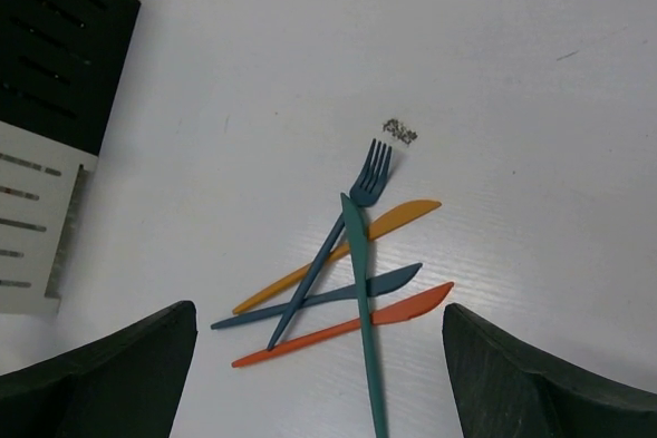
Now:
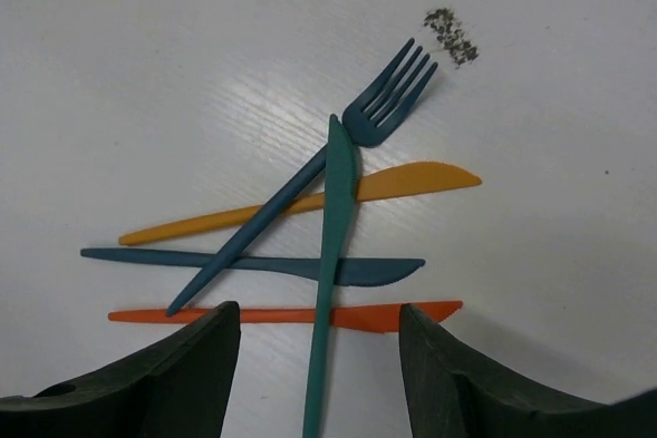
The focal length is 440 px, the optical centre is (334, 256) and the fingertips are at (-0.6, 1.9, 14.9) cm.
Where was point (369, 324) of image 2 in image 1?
[397, 317]
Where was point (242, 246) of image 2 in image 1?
[305, 290]
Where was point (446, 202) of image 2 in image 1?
[425, 222]
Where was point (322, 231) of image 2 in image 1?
[352, 264]
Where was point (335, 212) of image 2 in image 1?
[356, 249]
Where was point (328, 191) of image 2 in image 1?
[349, 238]
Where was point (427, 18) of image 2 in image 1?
[384, 126]
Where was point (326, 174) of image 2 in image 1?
[346, 228]
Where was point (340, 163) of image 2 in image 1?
[352, 219]
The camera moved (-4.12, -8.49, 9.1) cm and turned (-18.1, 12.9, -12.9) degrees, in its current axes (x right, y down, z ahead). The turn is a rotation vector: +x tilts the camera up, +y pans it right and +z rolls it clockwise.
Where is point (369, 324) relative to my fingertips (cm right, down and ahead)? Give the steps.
In image 1: (397, 317)
Lens distortion: small
With the camera's turn undone = (397, 317) rotated by (18.1, -12.9, 12.9) degrees = (298, 179)
Parallax in y = 179 - 324 = -145 px
Pixels from centre = 179 - 256 = -77 px
Depth = (focal length · move down - pixels from centre · move ahead) / parallax = (440 · (-8.49) - (-77) · 9.1) / (-145) = (-3735.6 - (-700.7)) / (-145) = -3034.9 / (-145) = 20.9 cm
Right of the camera = (x - centre x) · depth / focal length = (369 - 334) · 20.9 / 440 = 1.7 cm
Down from the camera = (y - centre y) · depth / focal length = (324 - 256) · 20.9 / 440 = 3.2 cm
Offset = (right, down, depth) - fingertips = (1.7, 3.2, 20.9) - (-0.6, 1.9, 14.9) = (2.3, 1.3, 6.0) cm
Between the fingers? no
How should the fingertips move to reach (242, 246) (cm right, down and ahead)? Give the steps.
In image 1: (305, 290)
Lens distortion: small
With the camera's turn undone = (305, 290) rotated by (18.1, -12.9, 12.9) degrees = (209, 128)
Parallax in y = 128 - 246 = -118 px
Pixels from centre = 128 - 256 = -128 px
Depth = (focal length · move down - pixels from centre · move ahead) / parallax = (440 · (-8.49) - (-128) · 9.1) / (-118) = (-3735.6 - (-1164.8)) / (-118) = -2570.8 / (-118) = 21.8 cm
Right of the camera = (x - centre x) · depth / focal length = (242 - 334) · 21.8 / 440 = -4.6 cm
Down from the camera = (y - centre y) · depth / focal length = (246 - 256) · 21.8 / 440 = -0.5 cm
Offset = (right, down, depth) - fingertips = (-4.6, -0.5, 21.8) - (-0.6, 1.9, 14.9) = (-4.0, -2.4, 6.9) cm
Between the fingers? no
